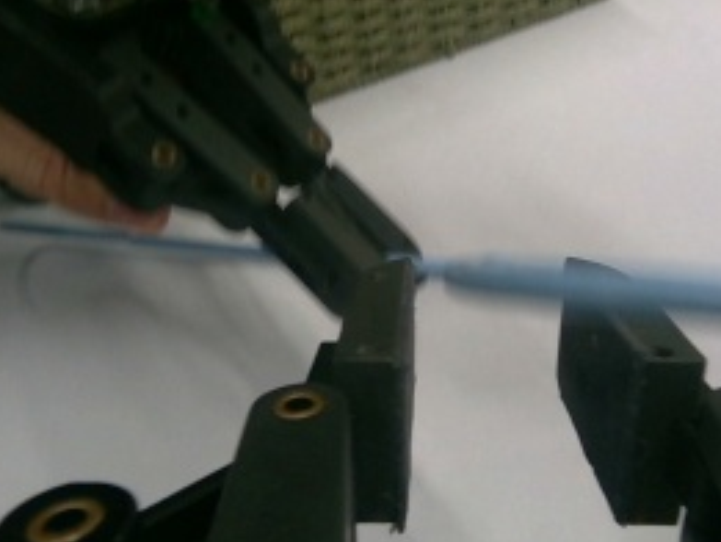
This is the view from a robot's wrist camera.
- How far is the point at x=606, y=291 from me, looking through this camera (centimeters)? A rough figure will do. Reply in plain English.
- The depth of the point at x=606, y=291 is 8 cm.
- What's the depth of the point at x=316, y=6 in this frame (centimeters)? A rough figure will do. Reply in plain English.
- In this image, the depth of the point at x=316, y=6 is roughly 31 cm.
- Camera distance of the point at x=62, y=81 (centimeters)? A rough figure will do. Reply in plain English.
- In this image, the depth of the point at x=62, y=81 is roughly 14 cm.
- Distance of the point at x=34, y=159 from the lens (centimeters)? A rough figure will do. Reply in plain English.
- From the lens, the point at x=34, y=159 is about 16 cm away.
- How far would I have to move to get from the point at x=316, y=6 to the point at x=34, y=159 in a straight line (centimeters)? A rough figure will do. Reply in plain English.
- The segment joining the point at x=316, y=6 and the point at x=34, y=159 has a length of 19 cm.
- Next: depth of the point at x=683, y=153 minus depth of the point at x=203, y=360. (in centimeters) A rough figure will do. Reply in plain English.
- Behind the point at x=203, y=360, at a greater camera distance, sits the point at x=683, y=153, by 5 cm.
